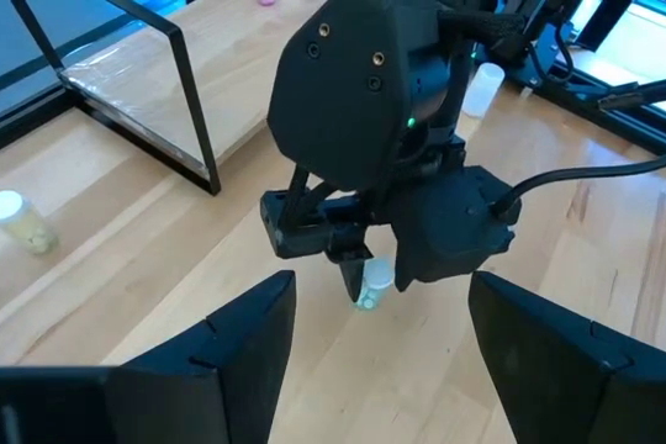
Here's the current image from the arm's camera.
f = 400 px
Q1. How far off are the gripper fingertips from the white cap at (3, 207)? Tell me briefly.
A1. I'd put it at 33.0 cm.

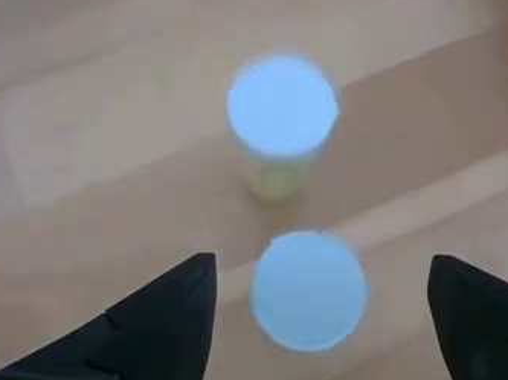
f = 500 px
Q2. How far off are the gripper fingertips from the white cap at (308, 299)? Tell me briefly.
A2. I'd put it at 0.5 cm.

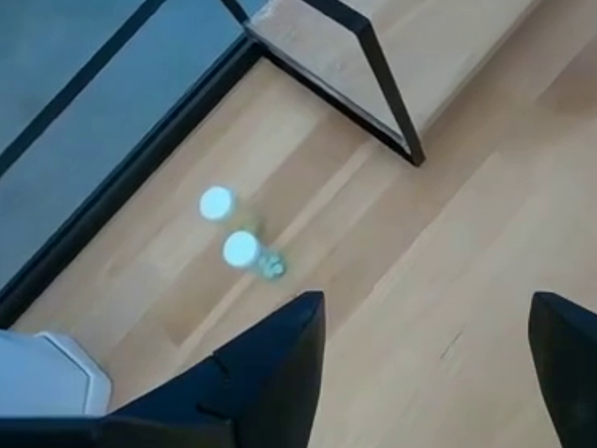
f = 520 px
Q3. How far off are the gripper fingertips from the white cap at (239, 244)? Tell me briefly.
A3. I'd put it at 29.3 cm.

